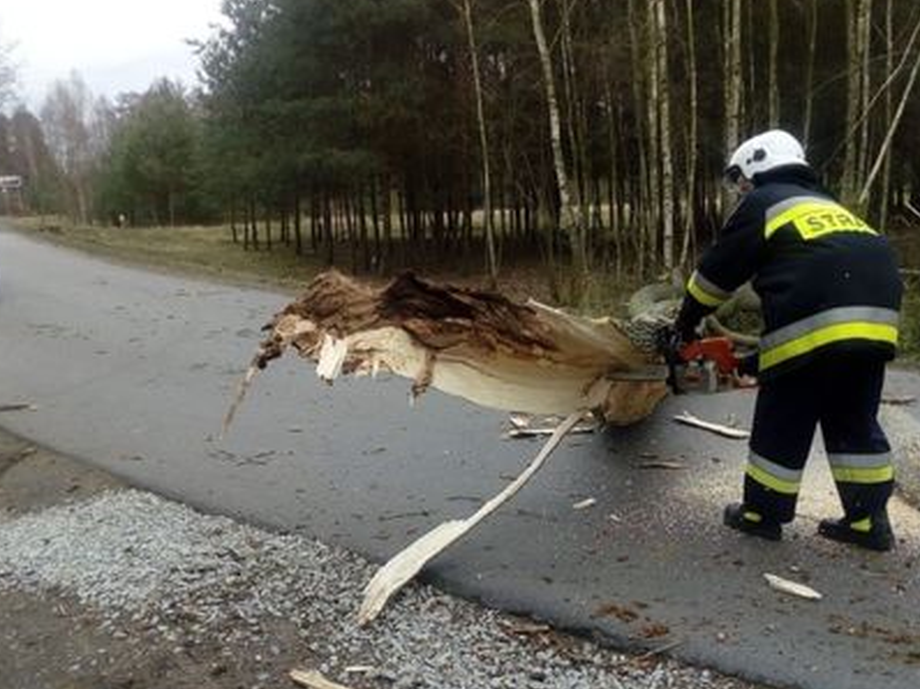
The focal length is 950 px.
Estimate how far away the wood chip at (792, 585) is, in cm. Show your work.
Endpoints: (763, 578), (822, 598)
True size ≈ 25.7 cm
Size in the image = √((822 − 763)² + (598 − 578)²) = 62 px
Distance from the camera = focal length × true size ÷ size in the image = 950 × 25.7 ÷ 62 = 393.8 cm
